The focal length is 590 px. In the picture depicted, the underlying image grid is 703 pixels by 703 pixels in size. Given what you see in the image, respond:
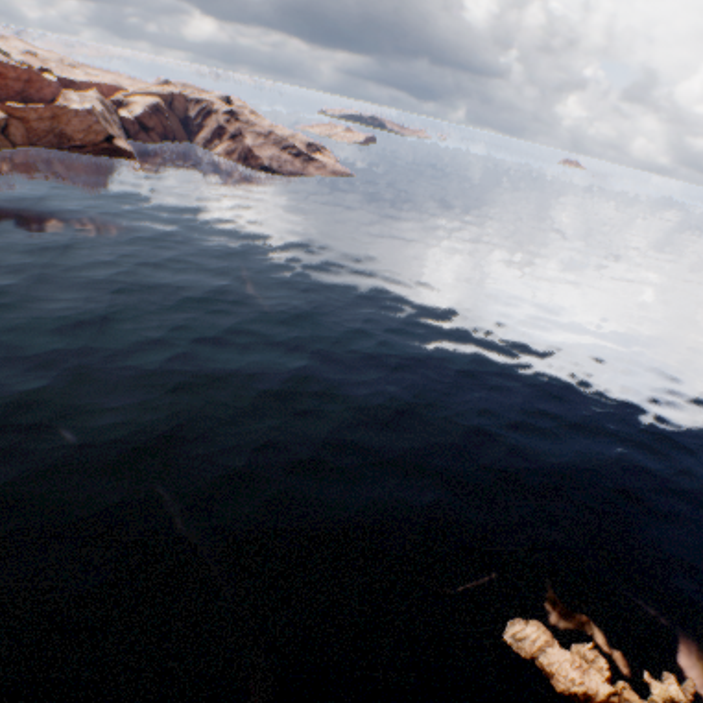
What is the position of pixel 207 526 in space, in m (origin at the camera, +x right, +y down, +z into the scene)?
(-7.97, 9.78, 32.54)

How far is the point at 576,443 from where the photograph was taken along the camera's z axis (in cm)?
4792

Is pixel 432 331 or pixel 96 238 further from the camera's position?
pixel 96 238

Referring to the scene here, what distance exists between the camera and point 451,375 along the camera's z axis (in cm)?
5640

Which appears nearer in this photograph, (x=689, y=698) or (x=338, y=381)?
(x=689, y=698)

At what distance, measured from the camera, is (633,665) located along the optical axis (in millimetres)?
27138

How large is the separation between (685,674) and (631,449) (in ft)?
79.2

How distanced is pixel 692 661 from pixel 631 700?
5.53m

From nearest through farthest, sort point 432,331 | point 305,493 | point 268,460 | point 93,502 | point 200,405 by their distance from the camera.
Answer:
point 93,502
point 305,493
point 268,460
point 200,405
point 432,331

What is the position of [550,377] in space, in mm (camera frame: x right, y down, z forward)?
(20709, 2687, 60008)

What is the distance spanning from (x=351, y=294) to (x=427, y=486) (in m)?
37.7

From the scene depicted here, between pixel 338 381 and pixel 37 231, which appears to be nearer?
pixel 338 381

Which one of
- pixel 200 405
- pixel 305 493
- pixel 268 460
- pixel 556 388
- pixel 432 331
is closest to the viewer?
pixel 305 493

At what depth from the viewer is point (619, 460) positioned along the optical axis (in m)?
46.4

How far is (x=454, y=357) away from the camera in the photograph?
60.7 m

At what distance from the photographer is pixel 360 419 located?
151ft

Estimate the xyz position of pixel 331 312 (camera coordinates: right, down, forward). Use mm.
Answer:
(-2036, -3939, 66230)

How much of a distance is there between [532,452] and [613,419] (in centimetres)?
1314

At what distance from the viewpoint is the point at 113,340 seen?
2036 inches

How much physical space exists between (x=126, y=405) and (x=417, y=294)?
4392cm

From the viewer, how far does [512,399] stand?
177ft

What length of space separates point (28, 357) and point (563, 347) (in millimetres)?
53703

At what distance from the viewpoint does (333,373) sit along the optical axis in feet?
173
